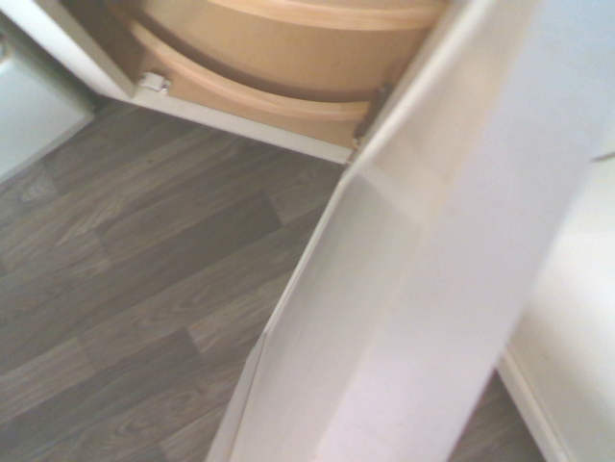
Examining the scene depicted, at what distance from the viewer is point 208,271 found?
888 mm

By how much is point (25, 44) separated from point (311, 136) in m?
0.357

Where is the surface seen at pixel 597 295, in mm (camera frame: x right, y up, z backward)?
(223, -53, -456)

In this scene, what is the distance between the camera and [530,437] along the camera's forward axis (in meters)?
0.895

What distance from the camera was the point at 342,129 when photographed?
2.580 ft

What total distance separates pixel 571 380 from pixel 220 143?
0.572m

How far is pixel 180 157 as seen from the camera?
2.920 feet

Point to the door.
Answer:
(432,289)

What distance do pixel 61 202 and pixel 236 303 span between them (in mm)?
303

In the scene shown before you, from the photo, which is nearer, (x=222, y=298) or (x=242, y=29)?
(x=242, y=29)

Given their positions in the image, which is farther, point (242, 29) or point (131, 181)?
point (131, 181)

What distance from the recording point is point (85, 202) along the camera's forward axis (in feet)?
2.899

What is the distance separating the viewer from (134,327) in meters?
0.883

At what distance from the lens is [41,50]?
689mm

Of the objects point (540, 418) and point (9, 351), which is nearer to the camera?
point (540, 418)

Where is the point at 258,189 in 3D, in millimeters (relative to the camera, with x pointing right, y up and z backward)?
(-78, 57, -893)

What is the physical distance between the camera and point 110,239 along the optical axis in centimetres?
88.4

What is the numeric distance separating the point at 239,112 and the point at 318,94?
4.35 inches
